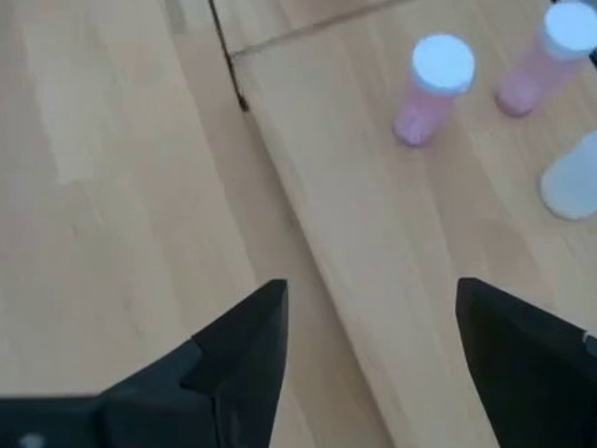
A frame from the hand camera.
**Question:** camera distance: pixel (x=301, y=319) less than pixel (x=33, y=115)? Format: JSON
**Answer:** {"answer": true}

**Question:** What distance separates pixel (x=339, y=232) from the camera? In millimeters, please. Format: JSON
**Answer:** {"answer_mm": 230}

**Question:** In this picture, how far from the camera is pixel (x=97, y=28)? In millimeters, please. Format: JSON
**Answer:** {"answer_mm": 325}

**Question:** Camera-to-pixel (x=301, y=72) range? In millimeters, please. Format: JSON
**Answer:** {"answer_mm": 256}

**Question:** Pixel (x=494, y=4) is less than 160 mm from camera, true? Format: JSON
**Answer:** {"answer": false}

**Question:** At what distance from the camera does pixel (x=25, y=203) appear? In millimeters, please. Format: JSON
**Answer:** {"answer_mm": 290}

